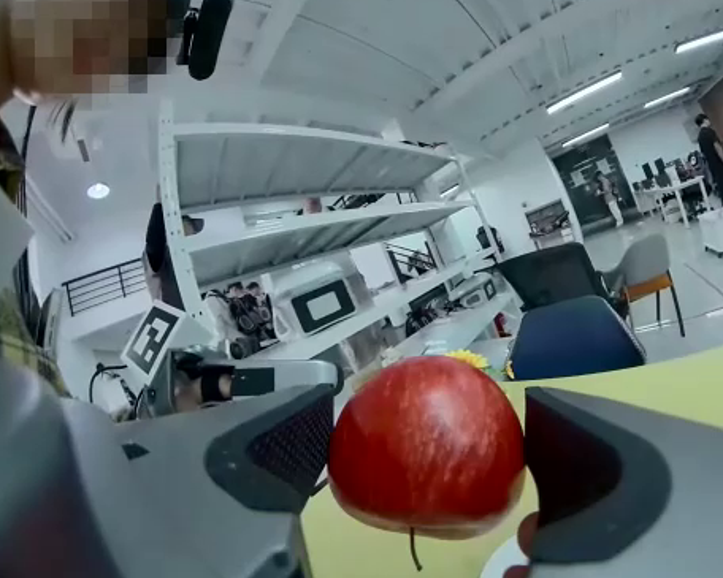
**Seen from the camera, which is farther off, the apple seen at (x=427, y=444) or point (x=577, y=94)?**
Point (x=577, y=94)

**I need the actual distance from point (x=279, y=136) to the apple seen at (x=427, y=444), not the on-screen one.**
1.14 m

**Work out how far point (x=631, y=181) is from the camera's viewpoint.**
2.52 m

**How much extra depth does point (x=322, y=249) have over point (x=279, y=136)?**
0.64 m

